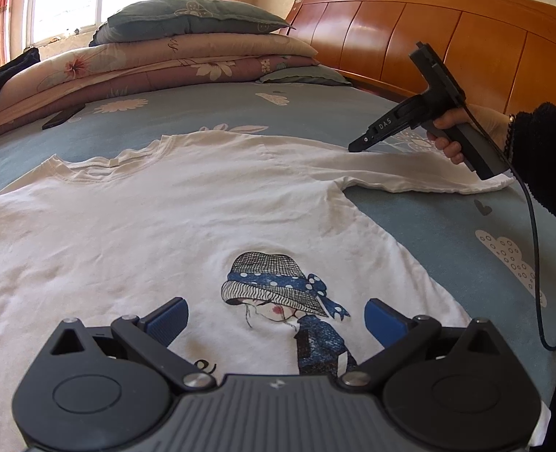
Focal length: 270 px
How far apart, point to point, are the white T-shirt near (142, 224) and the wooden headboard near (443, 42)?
40.0 inches
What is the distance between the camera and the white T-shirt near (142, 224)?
Close to 8.5 inches.
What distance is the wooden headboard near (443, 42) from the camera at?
The wooden headboard near (443, 42) sits about 24.8 inches away.
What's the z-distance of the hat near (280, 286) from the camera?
It's about 7.0 inches away.
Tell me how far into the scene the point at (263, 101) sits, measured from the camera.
The depth is 23.7 inches.
